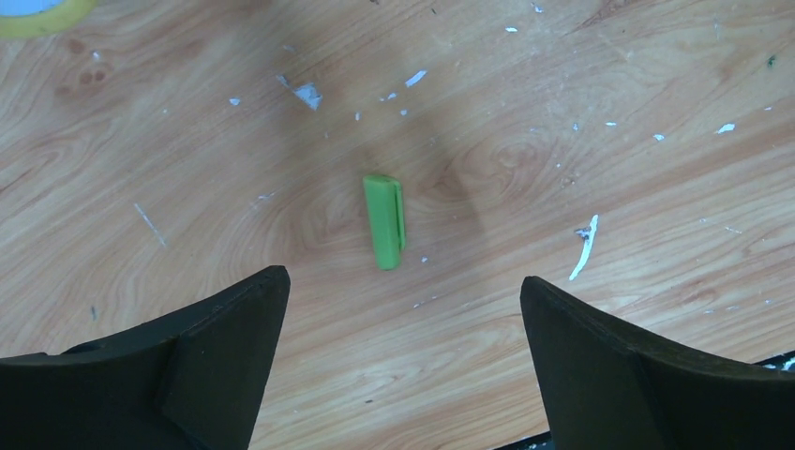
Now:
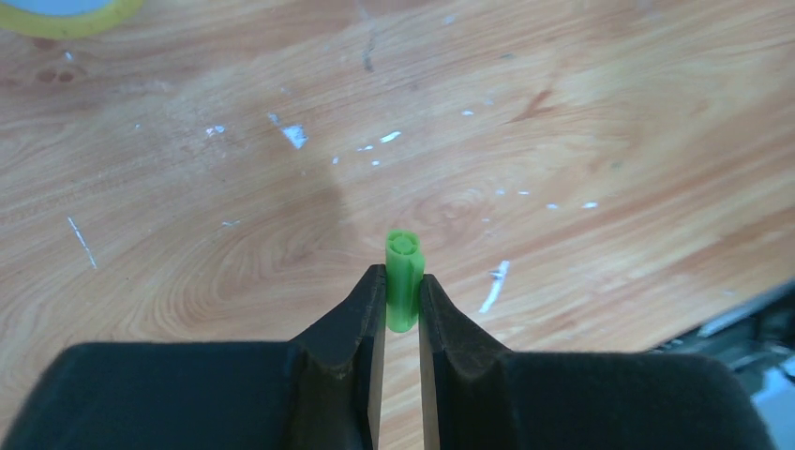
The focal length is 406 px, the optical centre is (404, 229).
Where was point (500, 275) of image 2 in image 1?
[590, 233]
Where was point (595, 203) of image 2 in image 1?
[736, 125]
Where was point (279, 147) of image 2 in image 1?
[295, 111]
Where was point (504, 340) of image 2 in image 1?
[608, 314]
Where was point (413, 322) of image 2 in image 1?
moved
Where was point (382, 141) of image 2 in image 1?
[406, 85]
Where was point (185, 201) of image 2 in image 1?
[221, 178]
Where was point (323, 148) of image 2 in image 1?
[342, 104]
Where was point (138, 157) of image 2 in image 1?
[173, 141]
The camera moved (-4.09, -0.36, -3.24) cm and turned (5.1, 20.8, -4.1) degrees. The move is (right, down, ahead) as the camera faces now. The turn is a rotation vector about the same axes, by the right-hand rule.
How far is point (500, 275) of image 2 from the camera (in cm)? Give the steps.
Match in image 1: (590, 233)
Lens distortion: small
With the camera's turn undone = (590, 233) rotated by (-5.1, -20.8, 4.1) degrees = (430, 275)
Disparity in x = 430 - 500 = -70 px
Pixels from centre = 430 - 404 = 26 px
Depth = (focal length * move right - pixels from centre * move ahead) / disparity = (406 * (-4.09) - 26 * (-3.24)) / (-70) = (-1660.54 - (-84.24)) / (-70) = -1576.3 / (-70) = 22.5 cm
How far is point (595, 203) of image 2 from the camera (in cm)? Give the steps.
Match in image 1: (736, 125)
Lens distortion: small
With the camera's turn undone = (736, 125) rotated by (-5.1, -20.8, 4.1) degrees = (541, 193)
Disparity in x = 541 - 595 = -54 px
Pixels from centre = 541 - 404 = 137 px
Depth = (focal length * move right - pixels from centre * move ahead) / disparity = (406 * (-4.09) - 137 * (-3.24)) / (-54) = (-1660.54 - (-443.88)) / (-54) = -1216.66 / (-54) = 22.5 cm
